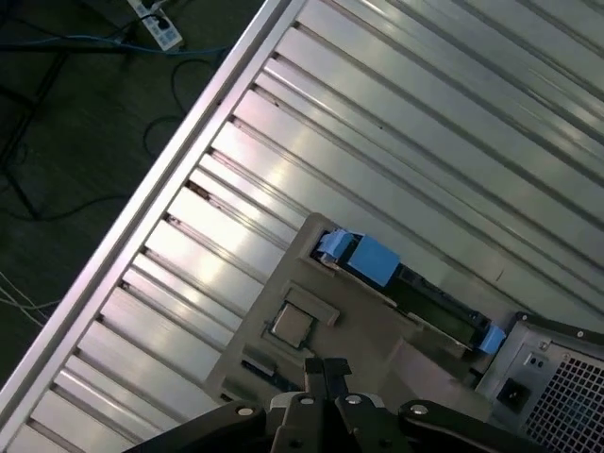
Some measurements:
When you look at this photo, can you tell me which of the two, the point at (14,298) or the point at (549,229), is positioned farther away from the camera that took it?
point at (14,298)
When you look at this photo, can you tell me which of the two, the point at (107,131) or the point at (283,103), is positioned farther away from the camera that took it?
point at (107,131)
For this image, determine the depth of the point at (465,363). [cm]
37.5
How far away from the viewer does the point at (209,277) sit? [cm]
37.7
How far is the point at (439,157) from me, looking through this camera? [cm]
39.0
If I drew a straight line from the point at (107,131) to the point at (549,229), how long would it be? [cm]
126.0
